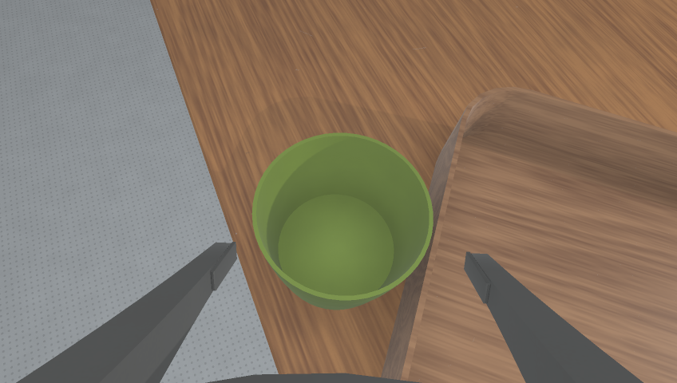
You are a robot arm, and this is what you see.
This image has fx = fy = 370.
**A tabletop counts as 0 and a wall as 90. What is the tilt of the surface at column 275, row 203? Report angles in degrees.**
85

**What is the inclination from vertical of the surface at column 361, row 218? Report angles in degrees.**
90

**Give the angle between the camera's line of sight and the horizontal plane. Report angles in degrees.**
64

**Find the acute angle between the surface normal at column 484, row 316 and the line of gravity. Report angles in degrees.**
0

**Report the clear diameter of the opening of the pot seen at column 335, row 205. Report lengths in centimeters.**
10

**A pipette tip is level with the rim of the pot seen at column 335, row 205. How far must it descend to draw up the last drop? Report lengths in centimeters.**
7

